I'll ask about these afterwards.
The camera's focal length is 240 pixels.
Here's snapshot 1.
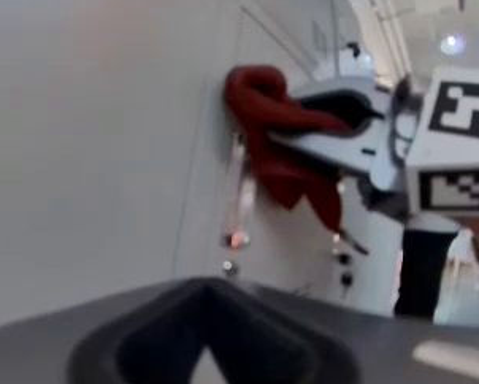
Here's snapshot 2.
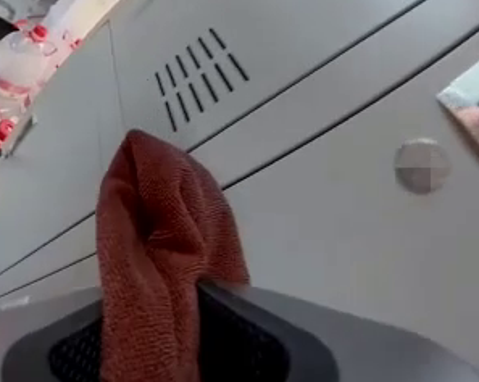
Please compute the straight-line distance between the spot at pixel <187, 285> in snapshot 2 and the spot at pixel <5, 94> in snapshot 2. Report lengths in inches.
I get 51.5 inches.
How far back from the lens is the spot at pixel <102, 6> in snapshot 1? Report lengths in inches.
Looks like 4.5 inches.
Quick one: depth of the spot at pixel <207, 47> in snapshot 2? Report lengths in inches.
I'd estimate 6.2 inches.
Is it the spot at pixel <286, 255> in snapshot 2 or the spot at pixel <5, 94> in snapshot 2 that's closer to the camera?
The closer one is the spot at pixel <286, 255> in snapshot 2.
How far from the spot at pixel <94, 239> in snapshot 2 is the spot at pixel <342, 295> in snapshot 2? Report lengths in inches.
Looks like 6.5 inches.
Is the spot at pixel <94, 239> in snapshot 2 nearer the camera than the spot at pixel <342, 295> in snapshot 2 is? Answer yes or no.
No
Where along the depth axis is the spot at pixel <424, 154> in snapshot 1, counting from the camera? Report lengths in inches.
About 5.2 inches.
